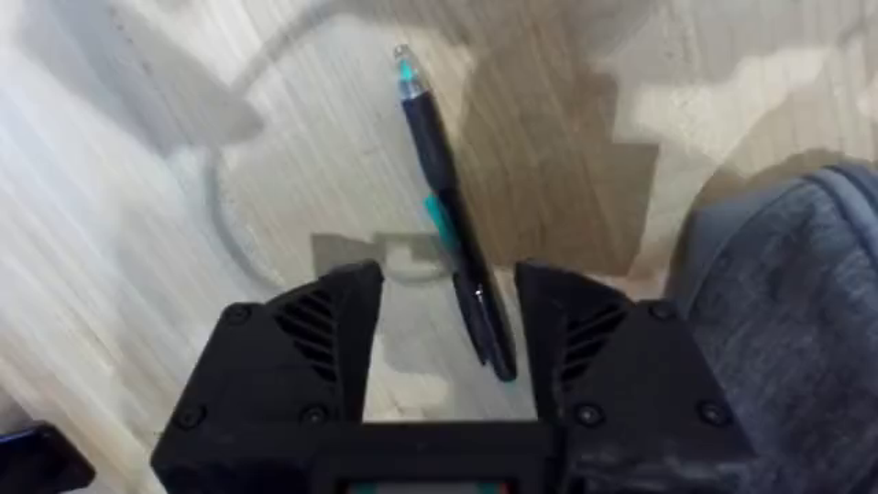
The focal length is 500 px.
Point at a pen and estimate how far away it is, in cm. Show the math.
Location: (483, 314)
Endpoints: (398, 46), (503, 380)
Apparent size = √((503 - 398)² + (380 - 46)²) = 350 px
True size ≈ 14.3 cm
Depth = focal length × true size / apparent size = 500 × 14.3 / 350 = 20.4 cm
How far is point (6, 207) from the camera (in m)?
0.223
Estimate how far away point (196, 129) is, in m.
0.196
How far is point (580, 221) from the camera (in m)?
0.193
